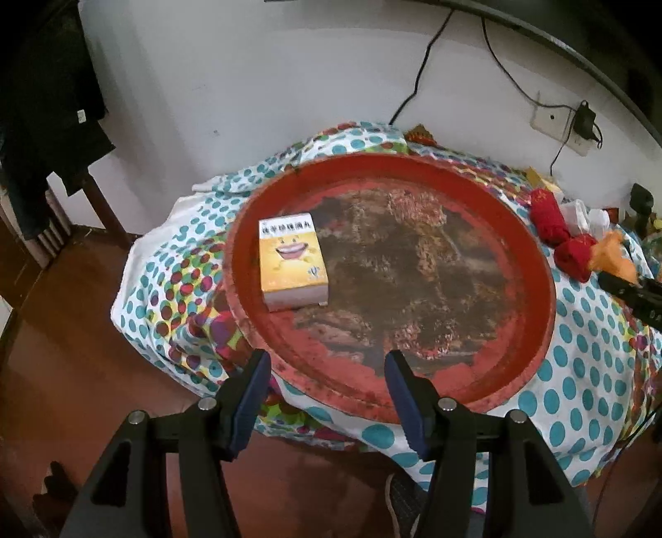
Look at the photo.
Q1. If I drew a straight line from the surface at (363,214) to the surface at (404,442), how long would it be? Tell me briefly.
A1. From the surface at (363,214) to the surface at (404,442) it is 23.4 cm.

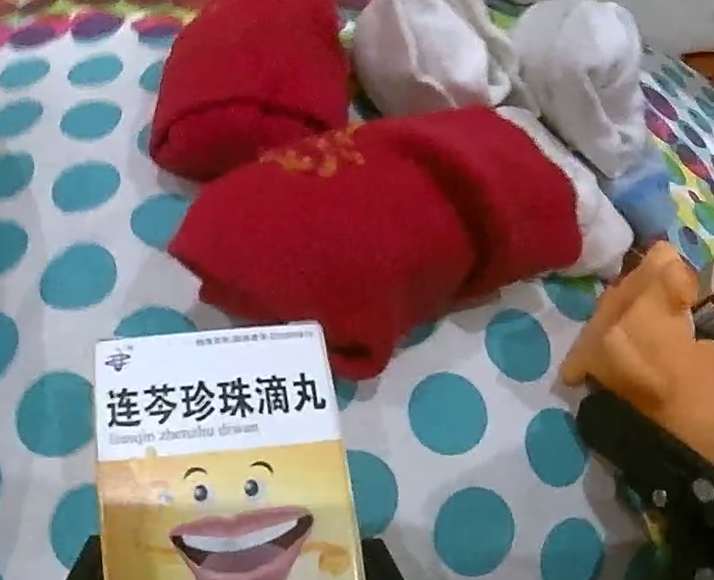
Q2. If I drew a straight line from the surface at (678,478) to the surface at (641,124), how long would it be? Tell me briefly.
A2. From the surface at (678,478) to the surface at (641,124) it is 12.1 cm.

